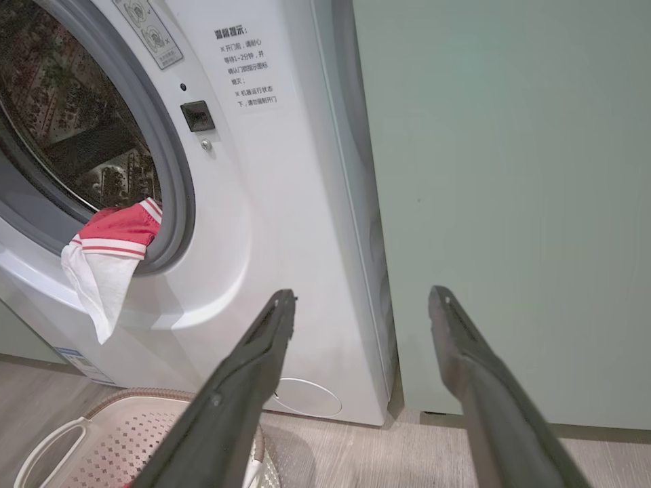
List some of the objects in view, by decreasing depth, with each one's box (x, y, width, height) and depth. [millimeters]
- pink laundry basket: [14, 388, 266, 100], 483 mm
- red and white cloth: [62, 198, 100, 146], 371 mm

